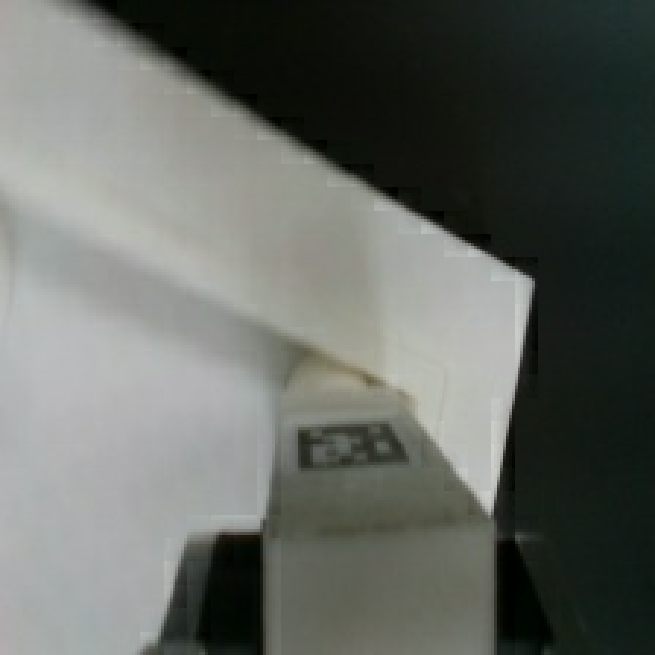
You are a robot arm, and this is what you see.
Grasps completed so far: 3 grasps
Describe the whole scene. A pale gripper with a small black-and-white square marker on it reaches up from the bottom of the photo. It is close to the inside corner of a plain white structure with angled edges. The area to the right is very dark, and the picture is rather blurry.
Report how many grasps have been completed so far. 3 grasps have been completed so far.
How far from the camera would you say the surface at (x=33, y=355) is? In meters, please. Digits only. 0.141
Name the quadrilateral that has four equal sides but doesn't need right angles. A rhombus
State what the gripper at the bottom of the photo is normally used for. It is normally used for grasping and holding objects.
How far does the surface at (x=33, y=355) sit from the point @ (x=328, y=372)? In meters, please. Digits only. 0.090
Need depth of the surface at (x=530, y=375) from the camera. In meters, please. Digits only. 0.165
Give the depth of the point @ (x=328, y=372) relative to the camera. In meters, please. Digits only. 0.133
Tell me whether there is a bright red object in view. No, nothing bright red is in view.
